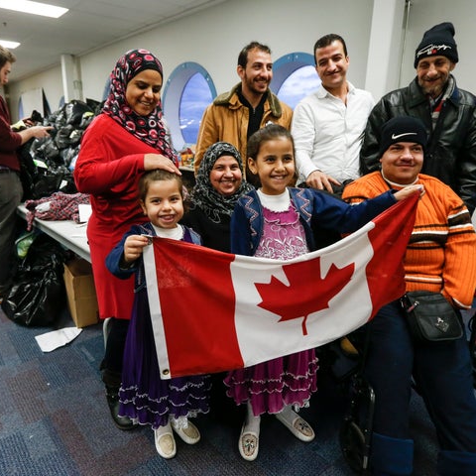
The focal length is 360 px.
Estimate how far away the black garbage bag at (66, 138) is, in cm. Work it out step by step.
Opposite edges: (54, 137), (81, 137)
Physical span ≈ 30.1 cm
Span in the image = 81 - 54 = 27 px
Distance from the camera = focal length × physical span / span in the image = 360 × 30.1 / 27 = 401.3 cm
